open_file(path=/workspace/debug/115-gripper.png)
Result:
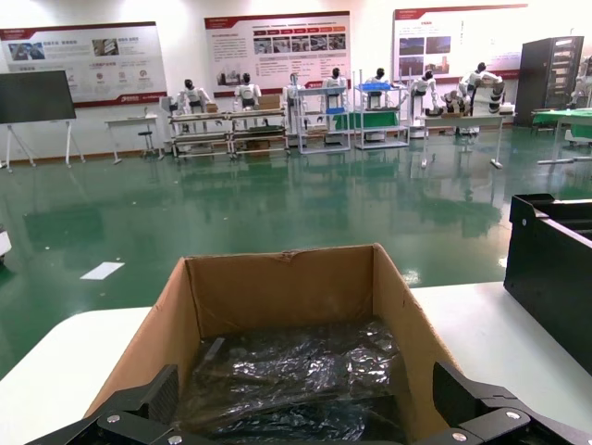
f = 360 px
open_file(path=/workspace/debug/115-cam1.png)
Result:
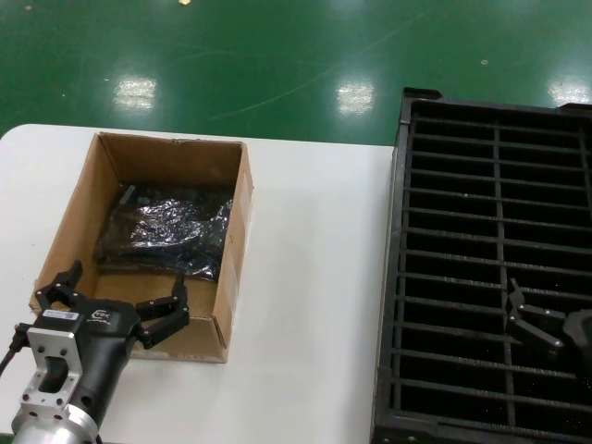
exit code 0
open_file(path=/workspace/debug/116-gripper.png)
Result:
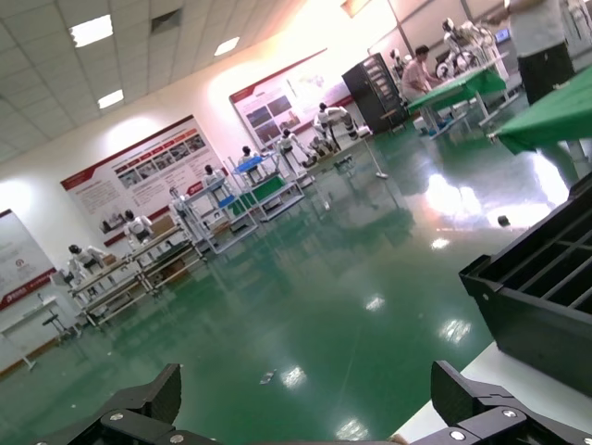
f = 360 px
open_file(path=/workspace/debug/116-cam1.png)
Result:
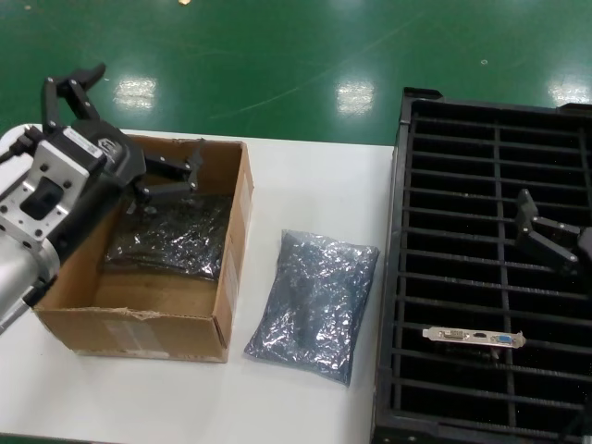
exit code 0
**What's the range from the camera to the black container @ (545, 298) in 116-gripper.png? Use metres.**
0.49 meters.

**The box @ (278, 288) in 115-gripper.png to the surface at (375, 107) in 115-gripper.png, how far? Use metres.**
6.44 meters.

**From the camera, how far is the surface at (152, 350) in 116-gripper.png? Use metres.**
3.77 meters.

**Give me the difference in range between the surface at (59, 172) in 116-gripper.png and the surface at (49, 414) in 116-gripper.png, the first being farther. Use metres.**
2.89 meters.

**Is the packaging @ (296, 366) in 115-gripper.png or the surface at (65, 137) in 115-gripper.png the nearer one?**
The packaging @ (296, 366) in 115-gripper.png.

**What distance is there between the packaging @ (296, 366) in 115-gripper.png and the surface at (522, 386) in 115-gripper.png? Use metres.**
0.27 meters.

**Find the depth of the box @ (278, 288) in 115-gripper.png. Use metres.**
0.46 meters.

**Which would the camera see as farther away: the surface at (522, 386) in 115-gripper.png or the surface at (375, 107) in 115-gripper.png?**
The surface at (375, 107) in 115-gripper.png.

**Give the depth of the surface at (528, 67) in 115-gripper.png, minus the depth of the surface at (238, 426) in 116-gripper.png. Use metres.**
4.39 meters.

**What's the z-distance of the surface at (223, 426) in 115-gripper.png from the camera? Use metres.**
0.37 meters.

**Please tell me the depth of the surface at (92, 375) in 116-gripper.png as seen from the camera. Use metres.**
3.99 meters.

